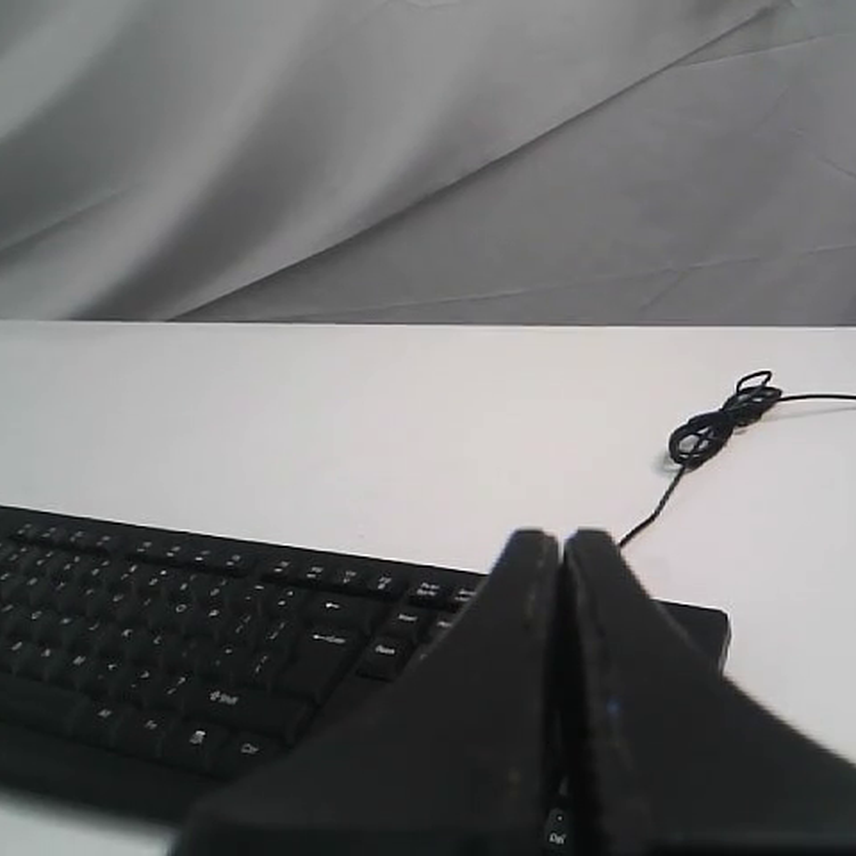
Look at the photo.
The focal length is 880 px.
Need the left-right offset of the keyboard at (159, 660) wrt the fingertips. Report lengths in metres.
left 0.164
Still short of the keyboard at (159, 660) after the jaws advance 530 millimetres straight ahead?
No.
